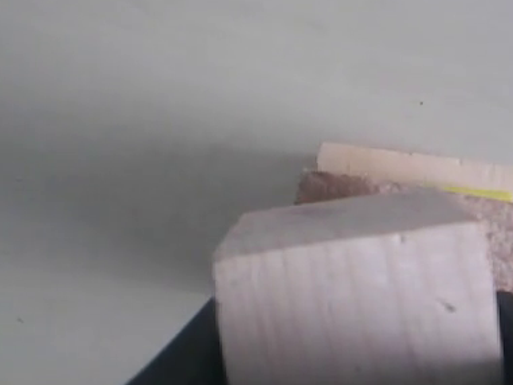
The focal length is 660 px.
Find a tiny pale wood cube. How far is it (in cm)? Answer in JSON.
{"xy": [360, 322], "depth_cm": 9.4}
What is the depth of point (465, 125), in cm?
33.4
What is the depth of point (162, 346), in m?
0.339
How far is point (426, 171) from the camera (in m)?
0.253
